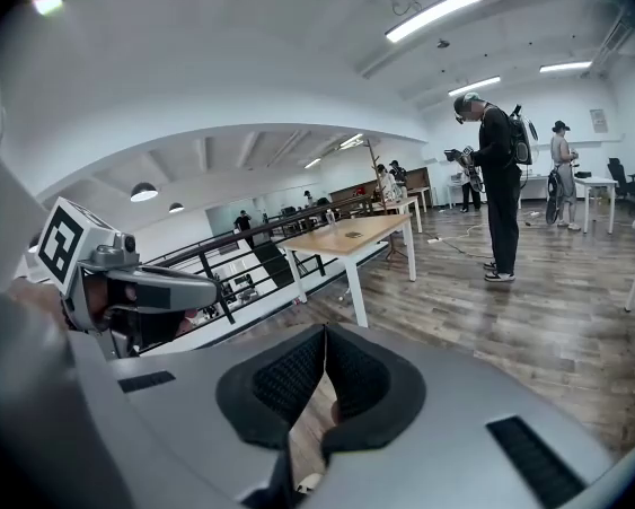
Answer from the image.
In terms of distance to the camera, which is greater: the spot at pixel [465, 323] or the spot at pixel [176, 236]?
Answer: the spot at pixel [176, 236]
What depth would a depth sensor at the camera report for the spot at pixel [199, 238] (centimeters)? Roughly is fine. Spell it out.
Answer: five hundred sixty-seven centimetres
What depth would a depth sensor at the camera report for the spot at pixel [225, 180] (centimeters)? Roughly is fine. Spell it out.
Answer: five hundred sixty-five centimetres
If you measured from the camera, would the spot at pixel [334, 230] or the spot at pixel [270, 191] be closer?
Answer: the spot at pixel [334, 230]
Depth to the spot at pixel [460, 148], please. Answer in centimeters. Roughly is fine. Spell it out.
Answer: three hundred twenty-eight centimetres
